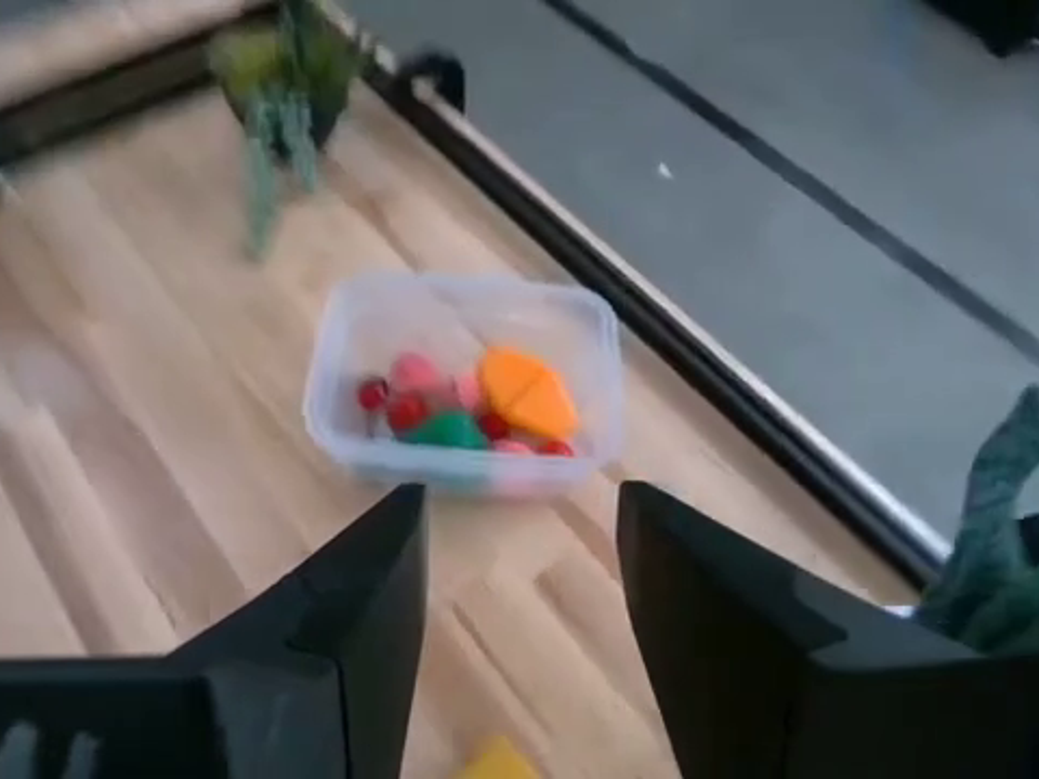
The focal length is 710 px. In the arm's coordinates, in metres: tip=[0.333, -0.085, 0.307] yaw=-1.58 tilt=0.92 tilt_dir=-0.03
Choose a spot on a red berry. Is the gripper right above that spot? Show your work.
Red berry: at (373, 392)
Going straight down, the gripper lands at: (468, 736)
Offset right in the image ≈ -0.065 m
Offset up in the image ≈ 0.204 m
Image right, in the arm's axes = (cos(yaw), sin(yaw)) = (cos(-1.58), sin(-1.58)) = (-0.009, -1.000)
Image up, in the arm's axes = (-sin(yaw), cos(yaw)) = (1.000, -0.009)
Move = offset right × image right + offset up × image up = -0.065 × (-0.009, -1.000) + 0.204 × (1.000, -0.009) = (0.205, 0.063) m
New position = tip + move = (0.333, -0.085) + (0.205, 0.063) = (0.538, -0.022) m
Distance to move = √(0.205² + 0.063²) = 0.214 m
Lined up (within 0.02 m)? 0.214 ≥ 0.02, so no
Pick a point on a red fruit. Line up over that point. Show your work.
Red fruit: at (492, 425)
Going straight down, the gripper lands at: (468, 736)
Offset right in the image ≈ 0.013 m
Offset up in the image ≈ 0.179 m
Image right, in the arm's axes = (cos(yaw), sin(yaw)) = (cos(-1.58), sin(-1.58)) = (-0.009, -1.000)
Image up, in the arm's axes = (-sin(yaw), cos(yaw)) = (1.000, -0.009)
Move = offset right × image right + offset up × image up = 0.013 × (-0.009, -1.000) + 0.179 × (1.000, -0.009) = (0.179, -0.015) m
New position = tip + move = (0.333, -0.085) + (0.179, -0.015) = (0.512, -0.100) m
Distance to move = √(0.179² + (-0.015)²) = 0.180 m
Lined up to begin with (within 0.02 m)? 0.180 ≥ 0.02, so no
